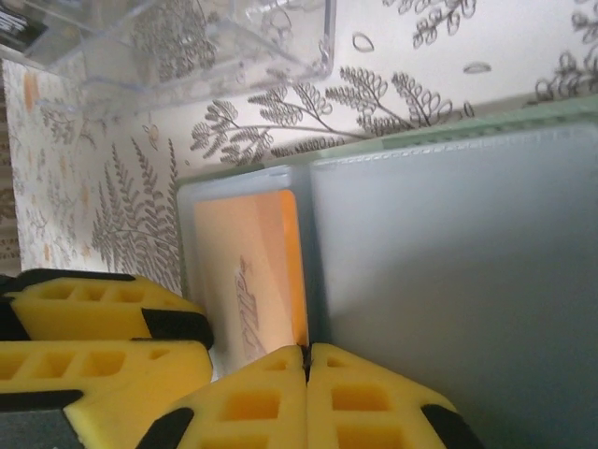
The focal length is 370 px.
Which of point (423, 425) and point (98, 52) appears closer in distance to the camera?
point (423, 425)

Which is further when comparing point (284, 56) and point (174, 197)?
point (174, 197)

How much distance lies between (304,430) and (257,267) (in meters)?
0.058

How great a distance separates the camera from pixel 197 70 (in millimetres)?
139

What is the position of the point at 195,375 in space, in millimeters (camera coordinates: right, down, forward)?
(-33, 47, 112)

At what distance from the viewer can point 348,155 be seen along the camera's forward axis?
0.295ft

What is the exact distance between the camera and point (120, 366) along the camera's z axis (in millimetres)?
103

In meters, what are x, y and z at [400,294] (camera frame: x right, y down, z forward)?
(0.022, 0.016, 0.083)

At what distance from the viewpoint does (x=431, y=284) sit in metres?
0.077

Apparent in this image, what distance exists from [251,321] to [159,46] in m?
0.126

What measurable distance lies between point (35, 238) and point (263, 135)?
16.57 inches

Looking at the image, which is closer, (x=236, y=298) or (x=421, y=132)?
(x=421, y=132)

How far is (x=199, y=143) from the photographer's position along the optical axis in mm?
145

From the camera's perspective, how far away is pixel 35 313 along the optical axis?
11.6 cm

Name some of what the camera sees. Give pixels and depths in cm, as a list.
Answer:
- big frosted sleeve panel (448,281): 7.5 cm

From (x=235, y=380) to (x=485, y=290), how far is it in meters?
0.052

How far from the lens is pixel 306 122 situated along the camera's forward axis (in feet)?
0.340

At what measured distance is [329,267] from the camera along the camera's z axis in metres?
0.096
